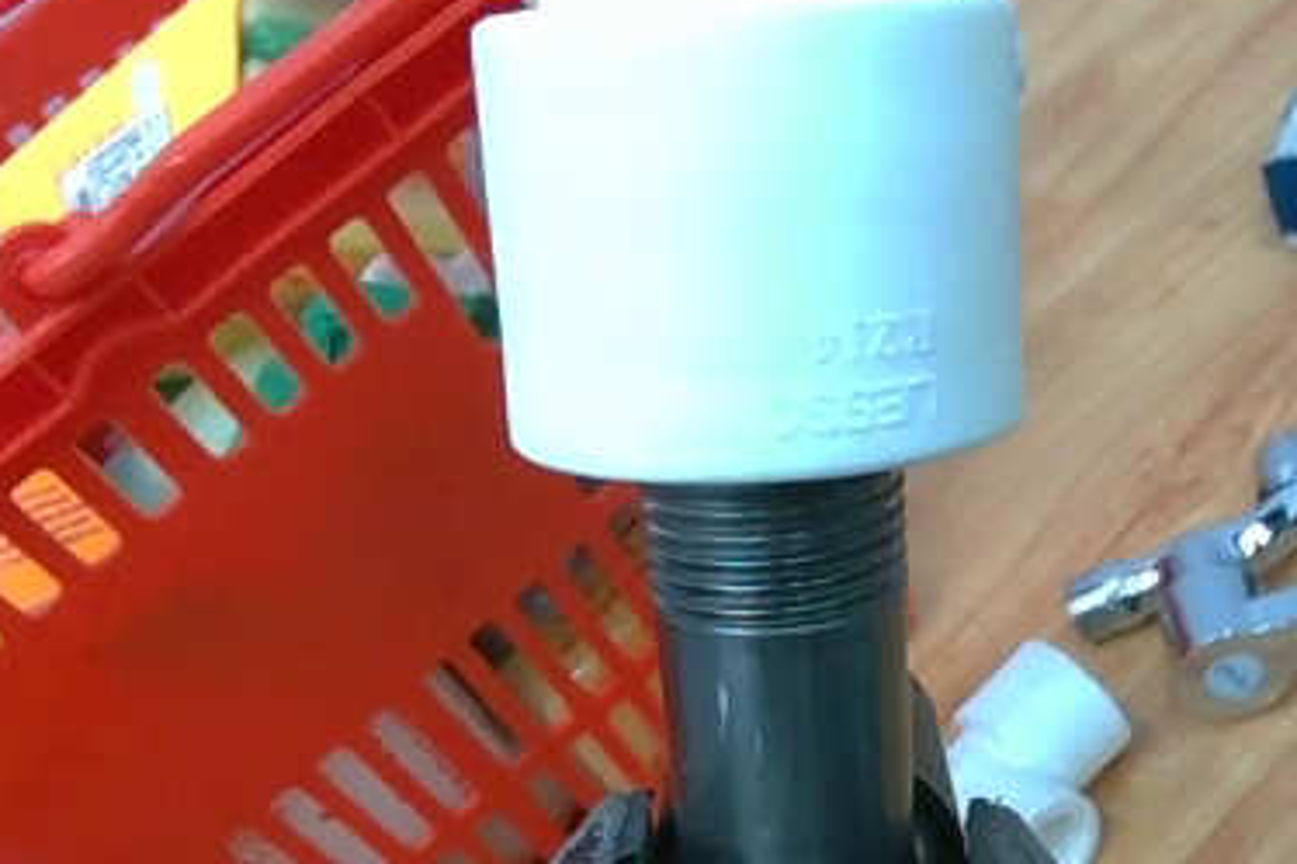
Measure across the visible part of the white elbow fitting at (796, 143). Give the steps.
Physical size ≈ 3.4 cm
Edge pixels: (484, 147), (1018, 141)
Apparent size = sqrt((1018 - 484)^2 + (147 - 141)^2) = 534 px
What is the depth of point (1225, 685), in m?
0.38
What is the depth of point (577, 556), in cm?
38.2
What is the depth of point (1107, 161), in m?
0.58
